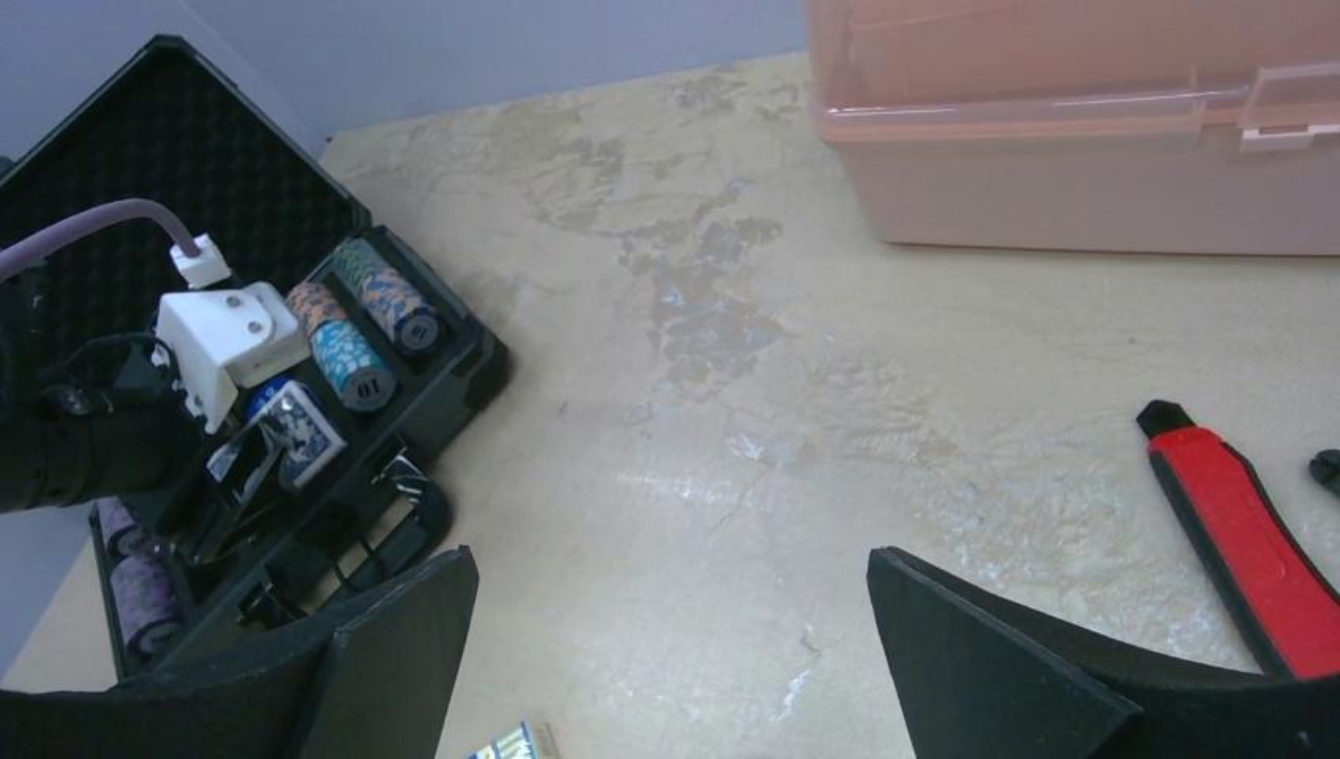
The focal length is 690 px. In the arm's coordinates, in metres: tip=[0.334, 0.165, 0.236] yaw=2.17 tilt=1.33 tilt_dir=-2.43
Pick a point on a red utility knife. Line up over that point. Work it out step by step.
Red utility knife: pixel (1282, 600)
Going straight down, the gripper lands at: (865, 700)
Error right in the image ~ 0.167 m
Error up in the image ~ 0.021 m
Image right, in the arm's axes = (cos(yaw), sin(yaw)) = (cos(2.17), sin(2.17)) = (-0.564, 0.826)
Image up, in the arm's axes = (-sin(yaw), cos(yaw)) = (-0.826, -0.564)
Move = error right * image right + error up * image up = 0.167 * (-0.564, 0.826) + 0.021 * (-0.826, -0.564) = (-0.112, 0.126) m
Target = tip + move = (0.334, 0.165) + (-0.112, 0.126) = (0.222, 0.291) m
Distance to move = sqrt((-0.112)**2 + 0.126**2) = 0.169 m
Lined up to begin with (within 0.02 m)? 0.169 >= 0.02, so no
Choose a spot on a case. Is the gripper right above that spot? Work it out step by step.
Case: pixel (1081, 125)
Going straight down, the gripper lands at: (865, 700)
Error right in the image ~ 0.143 m
Error up in the image ~ 0.199 m
Image right, in the arm's axes = (cos(yaw), sin(yaw)) = (cos(2.17), sin(2.17)) = (-0.564, 0.826)
Image up, in the arm's axes = (-sin(yaw), cos(yaw)) = (-0.826, -0.564)
Move = error right * image right + error up * image up = 0.143 * (-0.564, 0.826) + 0.199 * (-0.826, -0.564) = (-0.245, 0.006) m
Target = tip + move = (0.334, 0.165) + (-0.245, 0.006) = (0.089, 0.171) m
Distance to move = sqrt((-0.245)**2 + 0.006**2) = 0.245 m
Lined up (within 0.02 m)? 0.245 >= 0.02, so no
